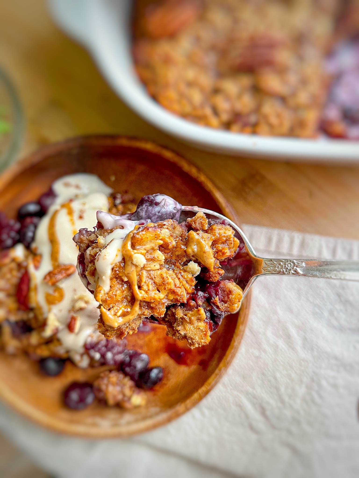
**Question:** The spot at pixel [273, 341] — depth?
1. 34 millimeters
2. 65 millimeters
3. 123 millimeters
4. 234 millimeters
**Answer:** 4. 234 millimeters

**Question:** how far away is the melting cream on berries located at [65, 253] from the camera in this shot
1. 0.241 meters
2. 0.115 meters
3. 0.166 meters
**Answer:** 1. 0.241 meters

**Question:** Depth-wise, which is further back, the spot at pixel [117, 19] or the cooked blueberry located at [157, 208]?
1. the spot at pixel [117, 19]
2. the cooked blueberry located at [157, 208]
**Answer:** 1. the spot at pixel [117, 19]

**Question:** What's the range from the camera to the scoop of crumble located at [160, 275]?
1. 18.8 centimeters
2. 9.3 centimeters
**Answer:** 1. 18.8 centimeters

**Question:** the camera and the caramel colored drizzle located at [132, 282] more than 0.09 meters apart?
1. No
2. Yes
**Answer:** 2. Yes

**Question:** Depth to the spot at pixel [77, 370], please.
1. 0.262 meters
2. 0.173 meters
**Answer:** 1. 0.262 meters

